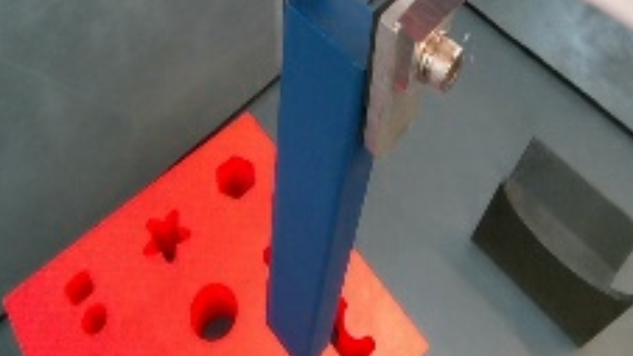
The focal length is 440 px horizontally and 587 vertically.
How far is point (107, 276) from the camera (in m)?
0.341
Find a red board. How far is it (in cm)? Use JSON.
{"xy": [105, 318], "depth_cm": 34.4}
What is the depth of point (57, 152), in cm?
38.0
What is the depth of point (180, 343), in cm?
32.2
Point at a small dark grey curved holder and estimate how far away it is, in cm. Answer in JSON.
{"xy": [558, 234], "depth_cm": 44.3}
